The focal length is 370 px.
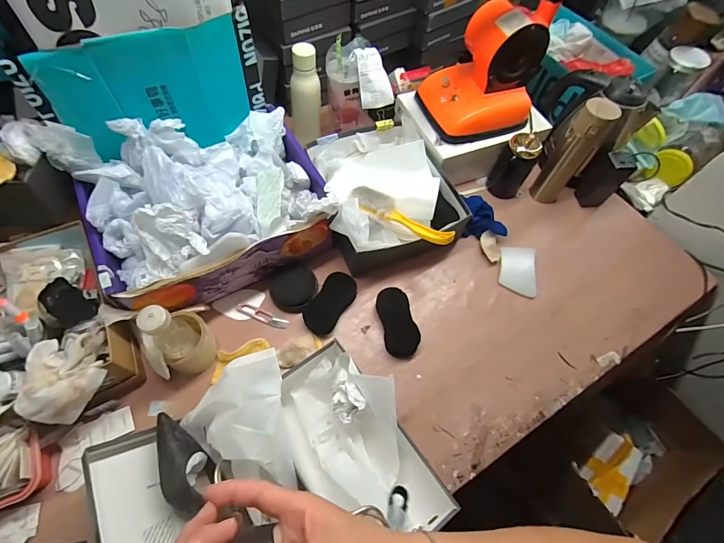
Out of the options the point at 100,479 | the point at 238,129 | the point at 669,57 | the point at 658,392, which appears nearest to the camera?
the point at 100,479

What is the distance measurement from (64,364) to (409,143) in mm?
751

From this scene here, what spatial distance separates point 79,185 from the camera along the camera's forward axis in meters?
0.635

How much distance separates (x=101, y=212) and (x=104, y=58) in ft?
0.767

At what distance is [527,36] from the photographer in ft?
2.279

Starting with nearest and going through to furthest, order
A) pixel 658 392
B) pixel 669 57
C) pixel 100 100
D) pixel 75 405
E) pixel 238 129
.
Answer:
1. pixel 75 405
2. pixel 100 100
3. pixel 238 129
4. pixel 669 57
5. pixel 658 392

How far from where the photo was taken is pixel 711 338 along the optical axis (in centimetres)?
85.7

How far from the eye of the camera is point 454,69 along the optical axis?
2.606 ft

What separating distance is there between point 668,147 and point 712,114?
172mm

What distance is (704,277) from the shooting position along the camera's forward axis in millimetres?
792

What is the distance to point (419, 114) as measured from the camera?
842 mm

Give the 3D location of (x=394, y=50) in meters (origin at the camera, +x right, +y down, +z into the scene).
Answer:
(0.087, -0.608, 1.015)

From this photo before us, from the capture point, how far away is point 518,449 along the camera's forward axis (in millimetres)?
1089

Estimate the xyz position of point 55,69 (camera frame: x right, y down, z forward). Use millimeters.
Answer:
(-452, -296, 524)

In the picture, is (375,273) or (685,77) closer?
(375,273)

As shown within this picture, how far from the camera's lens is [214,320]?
693mm

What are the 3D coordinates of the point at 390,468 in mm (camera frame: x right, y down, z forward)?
(43, 303, 559)

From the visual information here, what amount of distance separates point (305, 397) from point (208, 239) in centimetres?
30.8

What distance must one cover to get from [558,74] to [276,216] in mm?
777

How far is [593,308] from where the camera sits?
0.760 meters

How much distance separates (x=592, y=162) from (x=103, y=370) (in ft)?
3.341

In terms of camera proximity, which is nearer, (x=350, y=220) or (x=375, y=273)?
(x=350, y=220)
